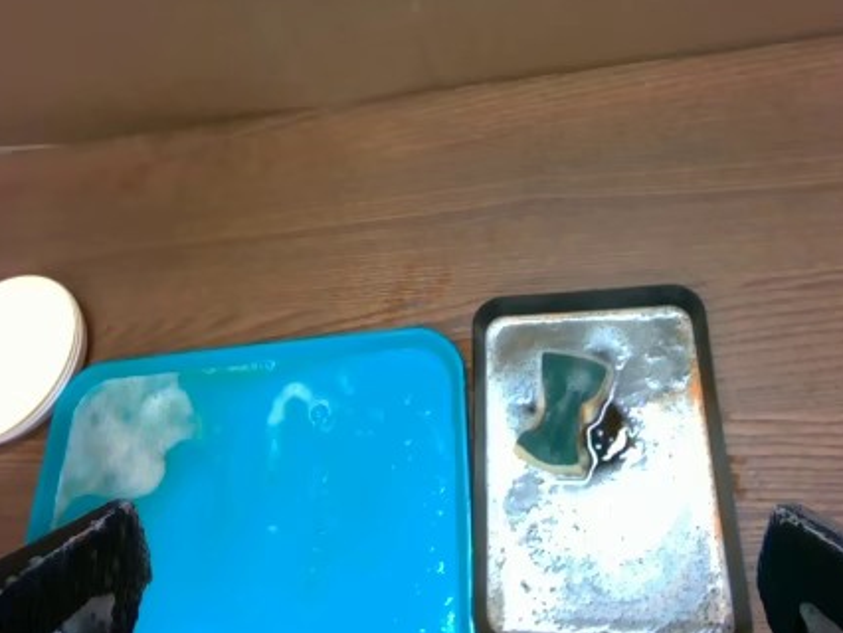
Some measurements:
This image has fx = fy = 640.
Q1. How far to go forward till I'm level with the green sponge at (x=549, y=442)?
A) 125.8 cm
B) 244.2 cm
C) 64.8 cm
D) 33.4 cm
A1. D

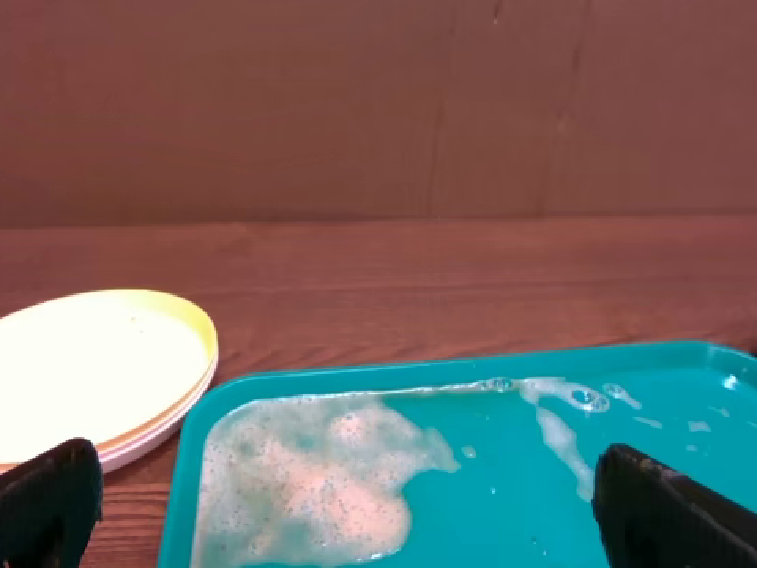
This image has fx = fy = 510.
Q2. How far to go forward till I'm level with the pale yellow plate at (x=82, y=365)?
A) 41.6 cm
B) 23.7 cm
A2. B

